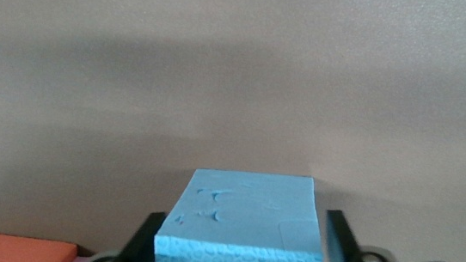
Is the light blue block at (236, 236) positioned less than 3 cm from the arm's fingertips? No
